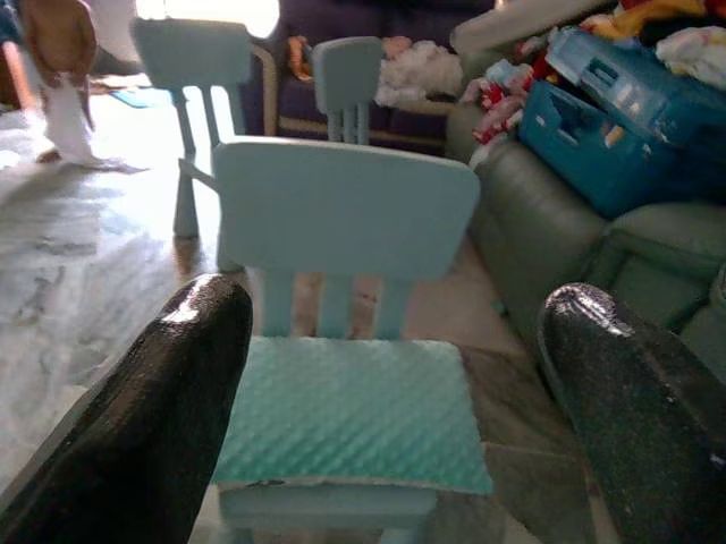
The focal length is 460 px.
Depth to the pillow at (351,413), please.
54.5cm
how far between the spot at pixel (57,286) and the pillow at (351,413)
92.0cm
is the spot at pixel (667,322) further away than 160cm from cam
Write 1 for yes and 0 for no.
0
How much distance separates the camera from the spot at pixel (44,256)?
116.6cm
I'd like the distance from the camera to the spot at pixel (550,485).
89.8cm
